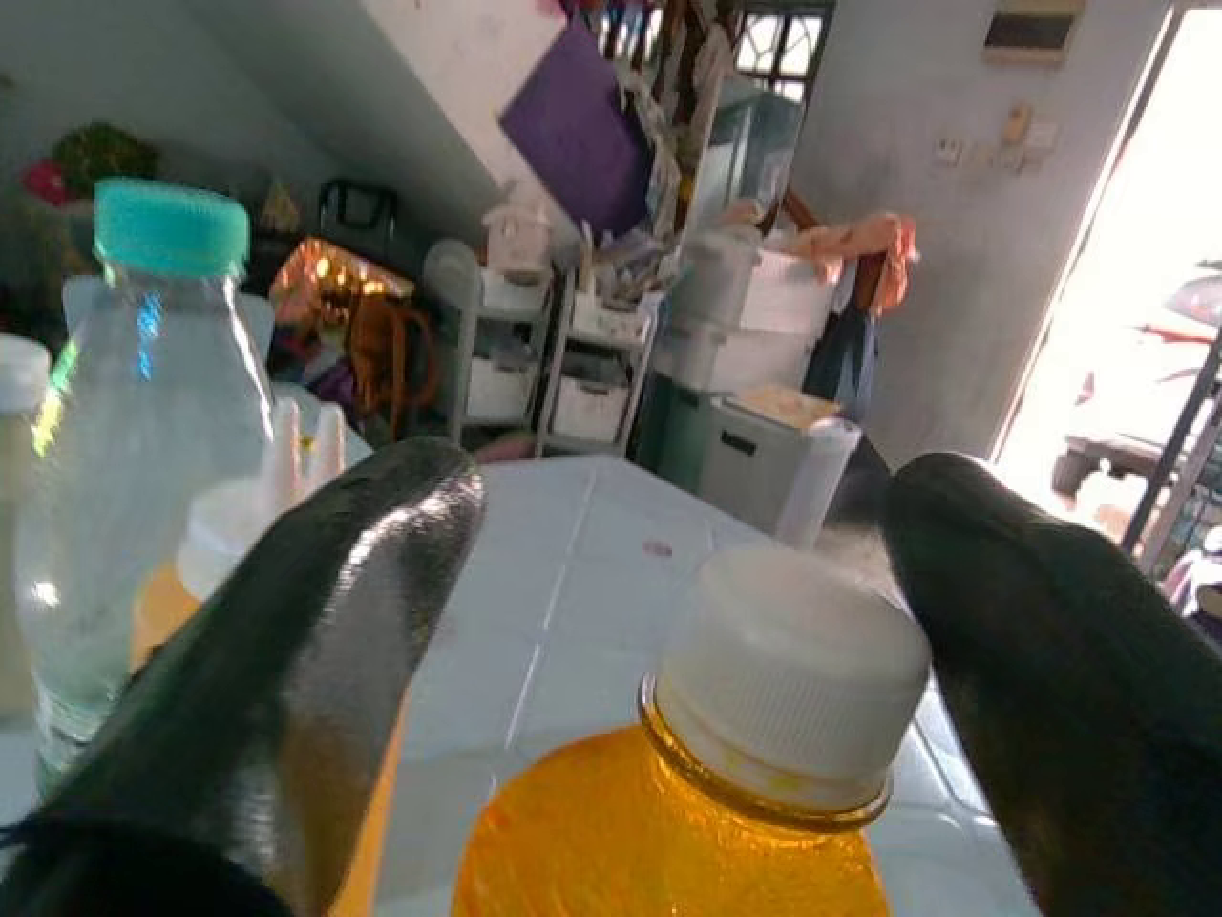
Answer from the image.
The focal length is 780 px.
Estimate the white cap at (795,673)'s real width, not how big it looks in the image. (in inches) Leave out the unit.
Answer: 1.0
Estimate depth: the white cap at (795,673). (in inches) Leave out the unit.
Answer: 3.1
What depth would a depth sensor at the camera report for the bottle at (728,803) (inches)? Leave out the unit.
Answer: 3.2
